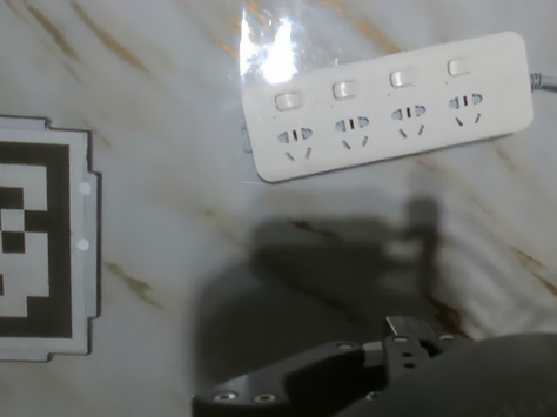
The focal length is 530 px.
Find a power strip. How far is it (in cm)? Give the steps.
Pixel: (435, 98)
Opposite edges: (249, 136), (528, 78)
Size in pixels = sqrt((528 - 249)^2 + (136 - 78)^2) = 285 px
Physical size ≈ 20.7 cm
Distance = focal length * physical size / size in pixels = 530 * 20.7 / 285 = 38.5 cm
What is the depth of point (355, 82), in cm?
38.0
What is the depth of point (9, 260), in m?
0.404
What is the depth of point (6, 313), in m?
0.410
